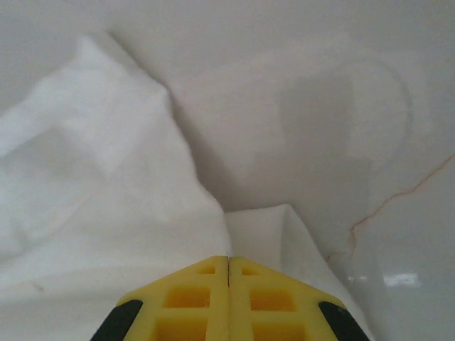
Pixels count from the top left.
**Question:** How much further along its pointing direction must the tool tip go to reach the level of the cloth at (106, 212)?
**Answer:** 4.8 centimeters

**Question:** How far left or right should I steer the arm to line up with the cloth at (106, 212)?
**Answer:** 6.3 centimeters left

